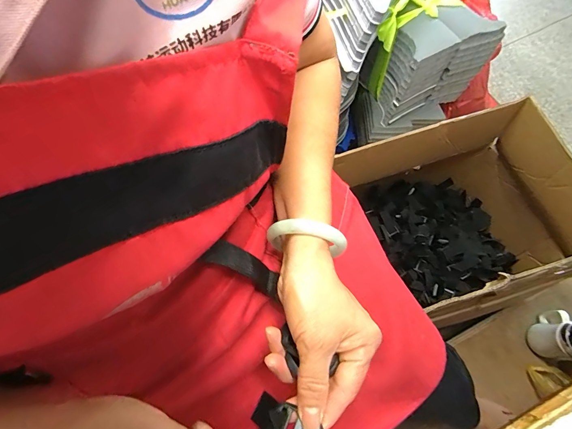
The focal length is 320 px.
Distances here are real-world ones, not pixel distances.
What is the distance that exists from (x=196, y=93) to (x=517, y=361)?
979mm

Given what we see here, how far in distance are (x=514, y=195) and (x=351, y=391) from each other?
2.669 ft

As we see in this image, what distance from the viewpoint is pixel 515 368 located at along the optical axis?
79.2cm

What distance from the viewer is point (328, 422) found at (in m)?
0.230

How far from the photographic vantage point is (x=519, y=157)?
2.464 feet

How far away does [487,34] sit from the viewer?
704 mm

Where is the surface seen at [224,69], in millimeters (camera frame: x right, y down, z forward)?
(-35, -82, 183)

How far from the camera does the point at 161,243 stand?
201 millimetres

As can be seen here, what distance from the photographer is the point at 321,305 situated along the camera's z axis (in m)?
0.232

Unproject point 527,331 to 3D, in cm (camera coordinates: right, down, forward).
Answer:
(59.8, 29.0, 79.3)

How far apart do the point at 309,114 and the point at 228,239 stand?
0.137 m

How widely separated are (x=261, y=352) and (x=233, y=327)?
6.3cm

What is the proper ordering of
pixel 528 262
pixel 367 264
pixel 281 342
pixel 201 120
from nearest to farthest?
pixel 201 120, pixel 281 342, pixel 367 264, pixel 528 262

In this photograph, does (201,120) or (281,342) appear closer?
(201,120)

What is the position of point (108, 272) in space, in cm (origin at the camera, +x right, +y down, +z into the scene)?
(-10.1, 3.3, 18.3)

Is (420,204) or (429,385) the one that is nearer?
(429,385)

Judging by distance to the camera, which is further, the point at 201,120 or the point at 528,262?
the point at 528,262

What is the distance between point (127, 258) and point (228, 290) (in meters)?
0.113

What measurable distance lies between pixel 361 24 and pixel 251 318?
503mm

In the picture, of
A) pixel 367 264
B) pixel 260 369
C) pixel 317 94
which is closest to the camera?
pixel 317 94

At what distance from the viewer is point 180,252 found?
20.7cm

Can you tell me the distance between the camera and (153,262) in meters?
0.198

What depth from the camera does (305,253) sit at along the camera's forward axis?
0.254 meters
